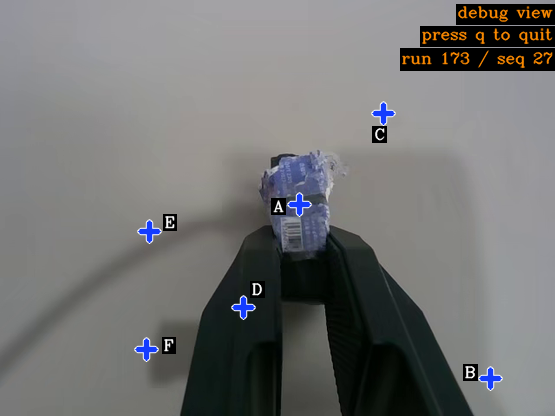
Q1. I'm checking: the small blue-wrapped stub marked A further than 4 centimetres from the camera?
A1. yes

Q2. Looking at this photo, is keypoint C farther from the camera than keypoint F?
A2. yes

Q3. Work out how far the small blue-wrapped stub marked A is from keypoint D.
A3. approximately 3.4 centimetres

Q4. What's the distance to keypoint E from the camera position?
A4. approximately 10.3 centimetres

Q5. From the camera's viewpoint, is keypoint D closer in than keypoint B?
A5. yes

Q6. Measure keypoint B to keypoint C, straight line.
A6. approximately 9.0 centimetres

